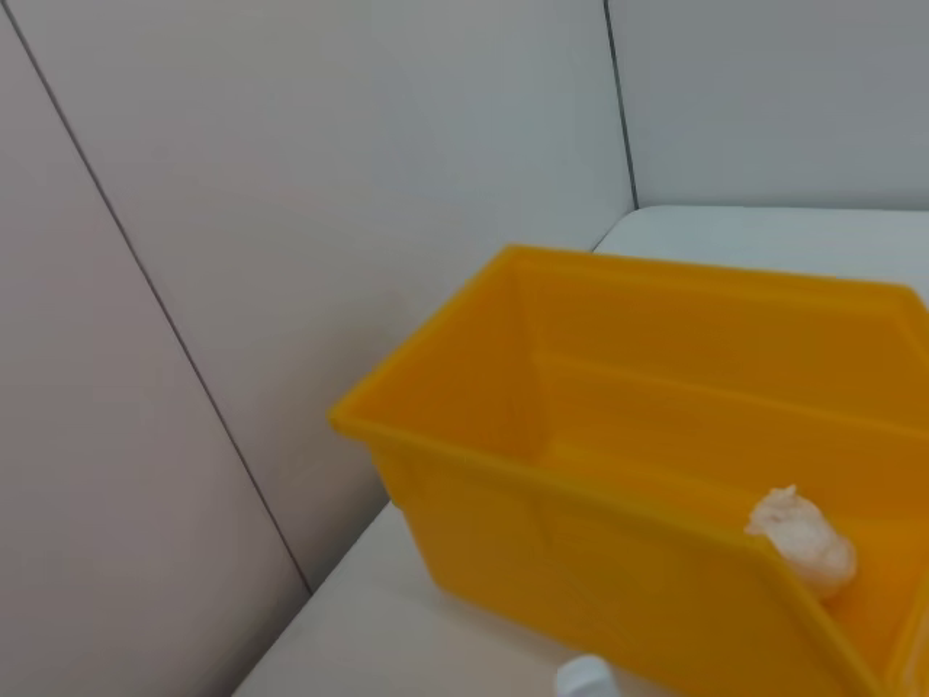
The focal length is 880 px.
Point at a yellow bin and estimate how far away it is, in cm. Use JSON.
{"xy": [578, 431], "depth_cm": 46.3}
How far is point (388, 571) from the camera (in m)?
0.445
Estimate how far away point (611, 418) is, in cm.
44.2
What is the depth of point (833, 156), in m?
0.601
